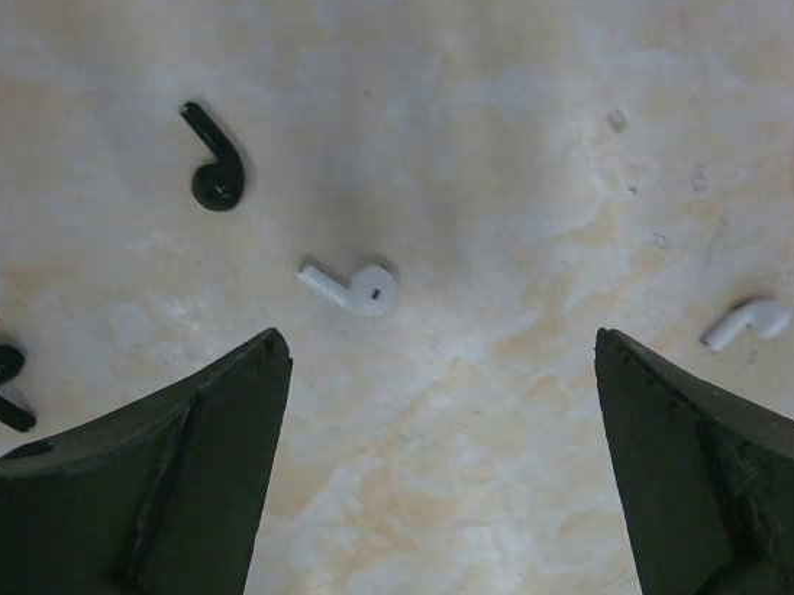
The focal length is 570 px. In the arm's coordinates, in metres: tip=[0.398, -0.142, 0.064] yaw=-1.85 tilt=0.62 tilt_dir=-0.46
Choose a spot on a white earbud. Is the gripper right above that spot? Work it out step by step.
White earbud: pixel (370, 294)
Spot straight below the gripper: (428, 291)
Error right in the picture ≈ -0.021 m
Error up in the picture ≈ -0.001 m
Picture right, in the arm's axes = (cos(yaw), sin(yaw)) = (cos(-1.85), sin(-1.85)) = (-0.276, -0.961)
Picture up, in the arm's axes = (-sin(yaw), cos(yaw)) = (0.961, -0.276)
Move = error right × picture right + error up × picture up = -0.021 × (-0.276, -0.961) + (-0.001) × (0.961, -0.276) = (0.005, 0.020) m
New position = tip + move = (0.398, -0.142) + (0.005, 0.020) = (0.403, -0.122) m
Length of the move = √(0.005² + 0.020²) = 0.021 m
Lined up (within 0.02 m)? 0.021 ≥ 0.02, so no
